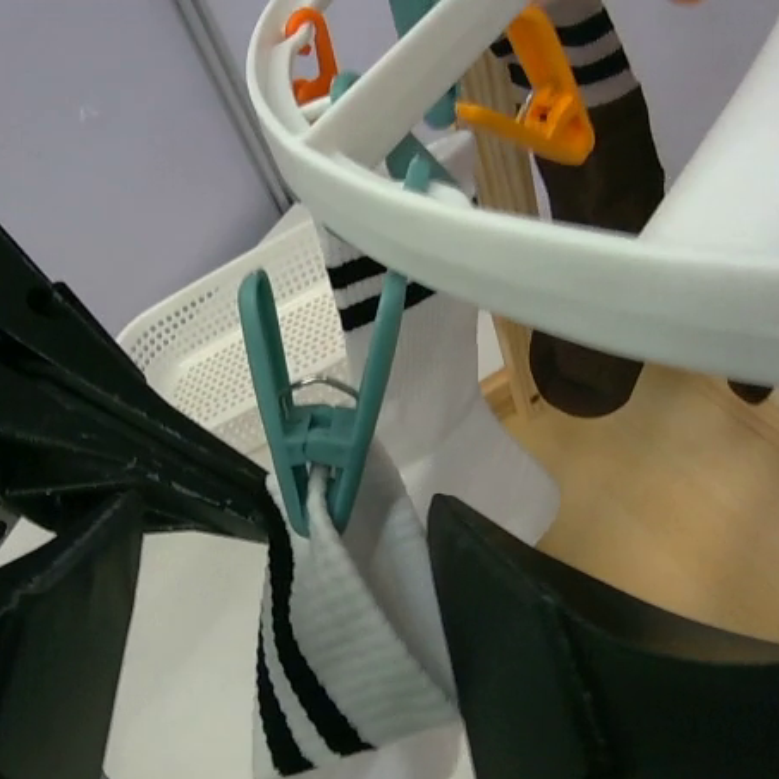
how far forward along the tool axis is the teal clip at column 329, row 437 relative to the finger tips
0.3 inches
